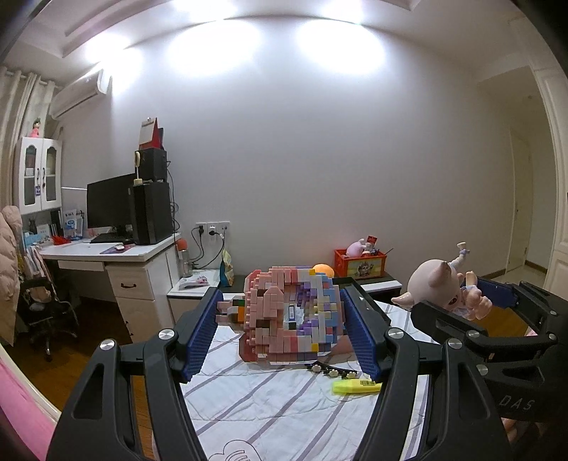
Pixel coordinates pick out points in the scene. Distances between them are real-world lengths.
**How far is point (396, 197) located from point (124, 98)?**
2.41 m

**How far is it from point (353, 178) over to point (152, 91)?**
1.72 m

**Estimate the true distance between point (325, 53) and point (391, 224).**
1.48 m

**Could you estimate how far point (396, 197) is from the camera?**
1.51 m

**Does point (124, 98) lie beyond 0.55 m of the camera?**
yes

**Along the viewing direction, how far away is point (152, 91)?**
1.25 m

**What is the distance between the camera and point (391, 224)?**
1.55 m

